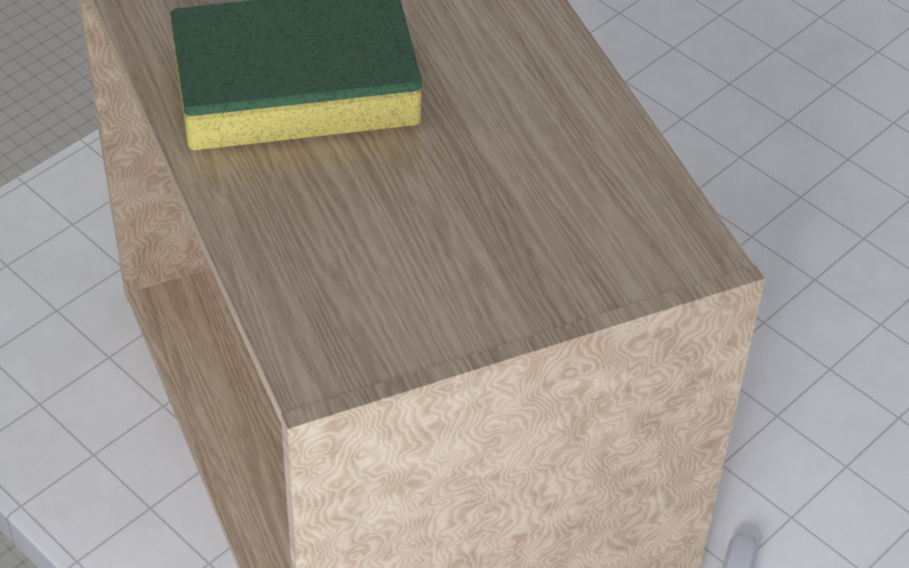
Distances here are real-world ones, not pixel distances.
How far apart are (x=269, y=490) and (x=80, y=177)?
29.7 centimetres

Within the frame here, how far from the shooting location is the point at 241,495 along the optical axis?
1.090m

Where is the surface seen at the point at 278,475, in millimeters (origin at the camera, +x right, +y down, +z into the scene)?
(-103, 112, 1101)

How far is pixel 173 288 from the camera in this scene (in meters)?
1.194

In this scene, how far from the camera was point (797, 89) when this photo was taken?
52.99 inches

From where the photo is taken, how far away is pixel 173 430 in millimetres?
1131

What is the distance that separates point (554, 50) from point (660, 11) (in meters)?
0.463

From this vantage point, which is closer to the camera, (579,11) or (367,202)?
(367,202)

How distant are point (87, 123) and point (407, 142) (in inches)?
60.28

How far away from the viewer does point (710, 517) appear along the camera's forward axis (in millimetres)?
998

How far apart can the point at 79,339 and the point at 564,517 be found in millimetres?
384

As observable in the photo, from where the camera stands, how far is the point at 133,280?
118.5 centimetres

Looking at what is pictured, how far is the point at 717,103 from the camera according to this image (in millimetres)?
1334

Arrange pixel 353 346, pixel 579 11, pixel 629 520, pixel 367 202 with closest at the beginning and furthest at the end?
pixel 353 346, pixel 367 202, pixel 629 520, pixel 579 11

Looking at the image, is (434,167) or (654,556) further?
(654,556)

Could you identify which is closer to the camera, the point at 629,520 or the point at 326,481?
the point at 326,481

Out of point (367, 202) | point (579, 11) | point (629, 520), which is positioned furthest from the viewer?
point (579, 11)

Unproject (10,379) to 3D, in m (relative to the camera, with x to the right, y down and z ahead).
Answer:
(-0.271, 0.058, 1.153)

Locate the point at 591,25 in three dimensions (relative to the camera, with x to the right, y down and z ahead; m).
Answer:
(0.100, -0.190, 1.386)

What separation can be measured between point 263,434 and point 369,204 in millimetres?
281

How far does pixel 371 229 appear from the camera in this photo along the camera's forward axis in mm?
869

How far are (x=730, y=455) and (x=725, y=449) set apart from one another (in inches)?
7.10

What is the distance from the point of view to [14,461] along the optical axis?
111.3 centimetres
